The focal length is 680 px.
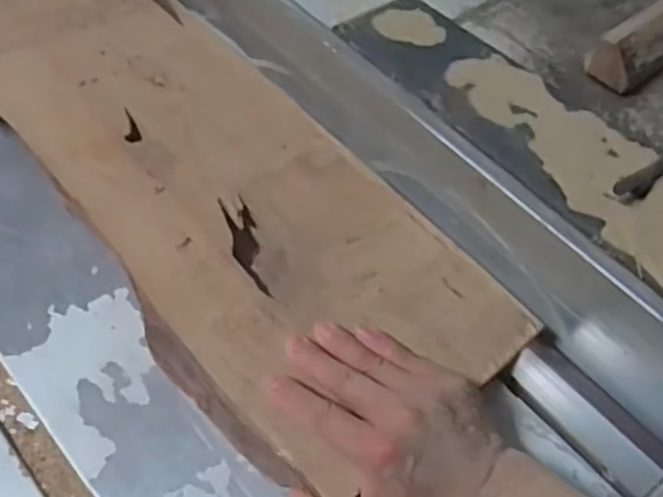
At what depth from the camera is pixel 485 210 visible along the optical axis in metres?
0.473

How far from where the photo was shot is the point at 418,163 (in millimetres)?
510

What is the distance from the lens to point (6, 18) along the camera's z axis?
594 millimetres

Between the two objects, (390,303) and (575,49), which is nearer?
(390,303)

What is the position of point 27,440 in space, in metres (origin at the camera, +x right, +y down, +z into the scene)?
(-0.187, 0.120, 0.418)

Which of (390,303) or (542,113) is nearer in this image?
(390,303)

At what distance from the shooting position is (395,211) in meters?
0.486

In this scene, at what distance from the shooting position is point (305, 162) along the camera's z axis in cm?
51.1

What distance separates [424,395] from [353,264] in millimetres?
122

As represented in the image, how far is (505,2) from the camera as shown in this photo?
0.724 m

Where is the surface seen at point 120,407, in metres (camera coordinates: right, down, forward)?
(-0.134, 0.103, 0.431)

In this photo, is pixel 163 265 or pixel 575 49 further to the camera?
pixel 575 49

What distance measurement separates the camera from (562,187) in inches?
19.67

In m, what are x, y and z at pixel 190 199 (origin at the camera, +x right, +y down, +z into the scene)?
(-0.097, -0.031, 0.487)

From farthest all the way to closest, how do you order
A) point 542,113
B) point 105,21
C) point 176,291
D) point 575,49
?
point 575,49 > point 105,21 > point 542,113 > point 176,291

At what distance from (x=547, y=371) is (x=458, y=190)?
0.474 ft

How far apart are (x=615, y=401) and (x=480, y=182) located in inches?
7.07

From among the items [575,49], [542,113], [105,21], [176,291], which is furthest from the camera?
[575,49]

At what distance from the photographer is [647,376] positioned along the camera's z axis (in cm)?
42.6

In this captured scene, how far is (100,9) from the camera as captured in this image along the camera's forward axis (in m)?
0.610

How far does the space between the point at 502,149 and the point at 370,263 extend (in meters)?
0.146

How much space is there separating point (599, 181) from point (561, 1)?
303mm

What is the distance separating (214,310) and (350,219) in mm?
115
